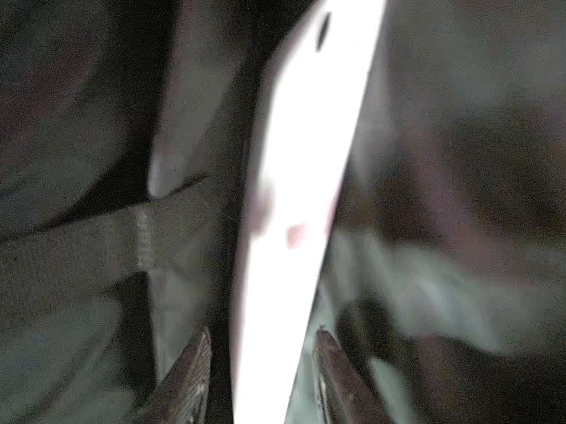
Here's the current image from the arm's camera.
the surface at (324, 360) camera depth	8.3 centimeters.
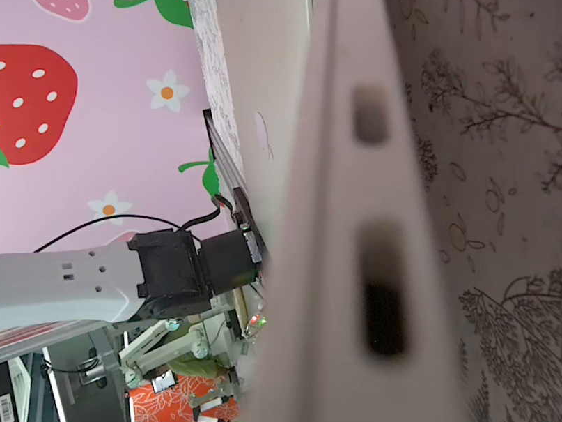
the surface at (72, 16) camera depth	69.0 centimeters.
